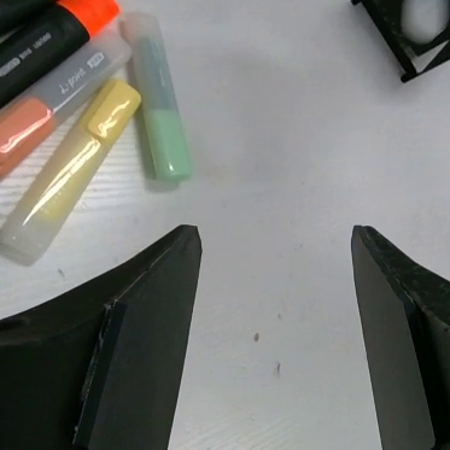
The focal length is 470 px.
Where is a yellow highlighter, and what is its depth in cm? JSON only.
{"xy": [33, 225], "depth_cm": 24.2}
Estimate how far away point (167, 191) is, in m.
0.303
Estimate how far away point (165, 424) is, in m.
0.111
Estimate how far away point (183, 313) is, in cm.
12.9
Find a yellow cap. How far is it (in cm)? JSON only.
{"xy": [114, 106], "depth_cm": 28.0}
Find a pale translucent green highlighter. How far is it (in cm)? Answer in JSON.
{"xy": [164, 128], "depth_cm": 29.8}
